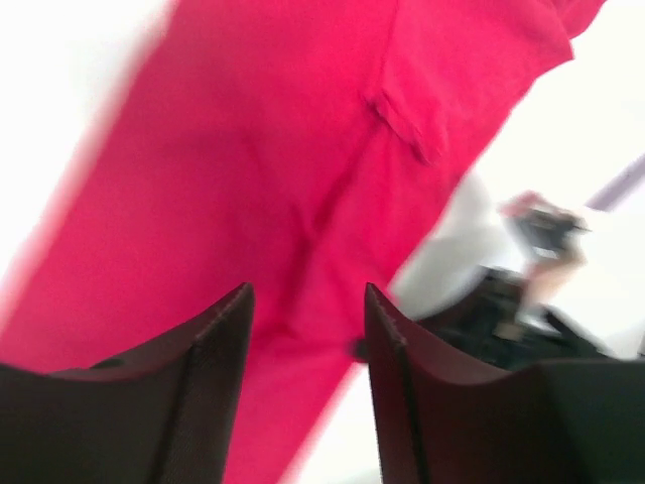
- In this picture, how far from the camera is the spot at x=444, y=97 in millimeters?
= 275
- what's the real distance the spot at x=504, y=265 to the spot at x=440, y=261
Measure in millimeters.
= 93
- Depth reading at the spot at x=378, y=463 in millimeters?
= 384
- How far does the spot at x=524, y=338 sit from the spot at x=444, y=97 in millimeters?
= 169
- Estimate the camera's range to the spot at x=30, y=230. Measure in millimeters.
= 185
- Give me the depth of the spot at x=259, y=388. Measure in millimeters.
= 281
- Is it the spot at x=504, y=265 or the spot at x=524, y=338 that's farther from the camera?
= spot at x=504, y=265
